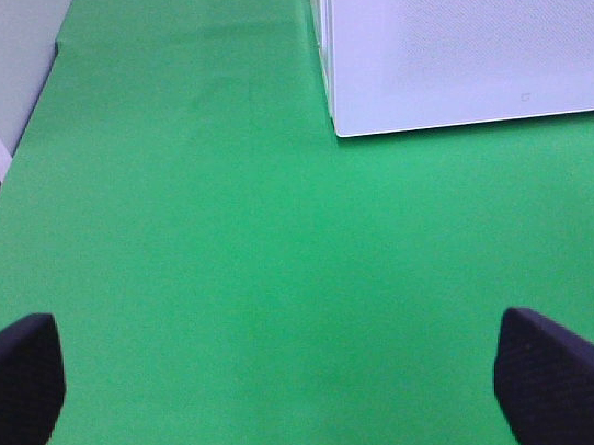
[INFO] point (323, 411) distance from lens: 34.3 cm
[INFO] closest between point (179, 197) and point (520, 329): Point (520, 329)
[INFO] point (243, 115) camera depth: 53.5 cm
